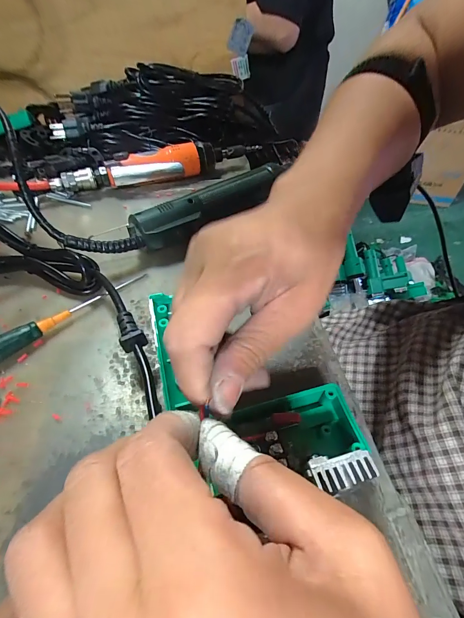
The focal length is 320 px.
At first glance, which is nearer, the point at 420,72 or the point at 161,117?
the point at 420,72

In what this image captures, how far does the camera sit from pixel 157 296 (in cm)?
23.7

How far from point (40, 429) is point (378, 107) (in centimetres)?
31.4

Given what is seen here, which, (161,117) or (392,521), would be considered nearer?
(392,521)

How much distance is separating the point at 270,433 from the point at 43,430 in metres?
0.147

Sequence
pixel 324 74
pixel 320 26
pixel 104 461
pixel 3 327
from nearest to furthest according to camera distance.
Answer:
1. pixel 104 461
2. pixel 3 327
3. pixel 320 26
4. pixel 324 74

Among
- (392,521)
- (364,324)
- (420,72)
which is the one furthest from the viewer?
(364,324)

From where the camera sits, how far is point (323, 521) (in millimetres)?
90

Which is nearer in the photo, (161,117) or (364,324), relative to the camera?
(364,324)

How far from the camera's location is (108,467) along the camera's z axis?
9.2cm

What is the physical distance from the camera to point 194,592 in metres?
0.062

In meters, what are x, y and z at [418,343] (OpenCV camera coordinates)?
(0.194, 0.036, 0.328)

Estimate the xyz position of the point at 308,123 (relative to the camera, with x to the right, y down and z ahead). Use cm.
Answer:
(24.3, -59.2, 100.9)

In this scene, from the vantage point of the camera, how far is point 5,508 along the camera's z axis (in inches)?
6.99

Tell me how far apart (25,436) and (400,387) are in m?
0.316

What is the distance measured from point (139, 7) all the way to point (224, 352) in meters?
0.578

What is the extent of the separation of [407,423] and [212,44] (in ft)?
1.889

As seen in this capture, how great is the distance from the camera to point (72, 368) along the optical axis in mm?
236

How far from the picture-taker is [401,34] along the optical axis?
0.235m

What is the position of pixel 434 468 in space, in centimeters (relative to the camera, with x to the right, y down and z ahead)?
(16.1, 12.7, 25.1)

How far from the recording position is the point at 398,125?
21.3 cm

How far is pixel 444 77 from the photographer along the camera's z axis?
0.228 meters
